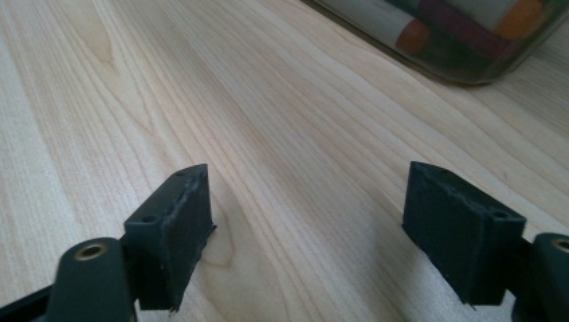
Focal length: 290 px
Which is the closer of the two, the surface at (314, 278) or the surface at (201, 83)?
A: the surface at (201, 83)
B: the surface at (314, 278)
B: the surface at (314, 278)
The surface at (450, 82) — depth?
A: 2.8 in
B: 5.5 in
B: 5.5 in
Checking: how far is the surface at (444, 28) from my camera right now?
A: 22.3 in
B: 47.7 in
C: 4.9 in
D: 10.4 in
C: 4.9 in
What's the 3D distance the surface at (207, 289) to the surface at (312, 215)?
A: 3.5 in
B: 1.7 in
B: 1.7 in
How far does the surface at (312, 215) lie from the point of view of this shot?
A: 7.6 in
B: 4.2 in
B: 4.2 in
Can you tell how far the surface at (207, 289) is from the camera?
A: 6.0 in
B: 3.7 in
B: 3.7 in
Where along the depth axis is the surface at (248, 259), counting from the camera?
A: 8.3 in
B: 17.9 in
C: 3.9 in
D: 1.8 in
C: 3.9 in
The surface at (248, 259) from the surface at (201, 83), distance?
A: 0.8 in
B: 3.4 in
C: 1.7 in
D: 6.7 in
B: 3.4 in
